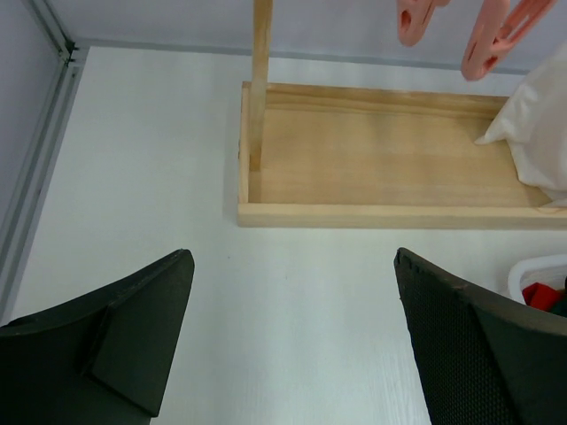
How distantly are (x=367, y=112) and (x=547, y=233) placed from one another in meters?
0.360

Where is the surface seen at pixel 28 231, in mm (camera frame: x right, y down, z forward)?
(-370, 26, 488)

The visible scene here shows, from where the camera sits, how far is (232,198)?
0.530 metres

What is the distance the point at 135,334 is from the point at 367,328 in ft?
1.374

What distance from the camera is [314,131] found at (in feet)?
1.947

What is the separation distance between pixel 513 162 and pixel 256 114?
0.477m

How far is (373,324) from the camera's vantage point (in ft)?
1.549

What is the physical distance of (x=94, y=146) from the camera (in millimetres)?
544

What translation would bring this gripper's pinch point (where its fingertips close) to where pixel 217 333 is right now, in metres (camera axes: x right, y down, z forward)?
(-0.093, 0.137, 0.299)

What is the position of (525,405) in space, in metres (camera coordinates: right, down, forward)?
(0.046, 0.037, 0.066)

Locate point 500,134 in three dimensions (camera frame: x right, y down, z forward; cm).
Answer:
(36.4, -13.5, 58.8)

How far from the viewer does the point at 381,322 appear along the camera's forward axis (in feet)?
1.557

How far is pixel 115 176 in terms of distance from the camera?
527mm

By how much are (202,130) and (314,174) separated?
20.1 centimetres

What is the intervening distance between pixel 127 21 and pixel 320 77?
1.197 feet

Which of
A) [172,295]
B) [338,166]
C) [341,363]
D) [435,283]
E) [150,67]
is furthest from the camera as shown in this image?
[150,67]

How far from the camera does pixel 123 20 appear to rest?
24.26 inches

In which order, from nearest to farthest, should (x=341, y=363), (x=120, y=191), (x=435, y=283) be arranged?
1. (x=435, y=283)
2. (x=341, y=363)
3. (x=120, y=191)

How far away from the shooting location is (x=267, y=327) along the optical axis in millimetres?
457

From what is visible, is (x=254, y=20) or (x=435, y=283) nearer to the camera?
(x=435, y=283)

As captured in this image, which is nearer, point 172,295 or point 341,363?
point 172,295

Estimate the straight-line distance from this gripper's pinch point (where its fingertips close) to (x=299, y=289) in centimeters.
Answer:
34.5

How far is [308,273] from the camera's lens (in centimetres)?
49.4

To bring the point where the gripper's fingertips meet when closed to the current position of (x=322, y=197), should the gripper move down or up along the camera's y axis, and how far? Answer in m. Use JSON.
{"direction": "up", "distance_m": 0.044}

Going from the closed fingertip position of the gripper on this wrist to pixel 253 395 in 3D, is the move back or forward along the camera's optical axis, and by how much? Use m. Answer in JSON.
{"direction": "forward", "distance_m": 0.273}

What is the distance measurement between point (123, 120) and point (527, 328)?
621 millimetres

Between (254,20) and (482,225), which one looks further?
(482,225)
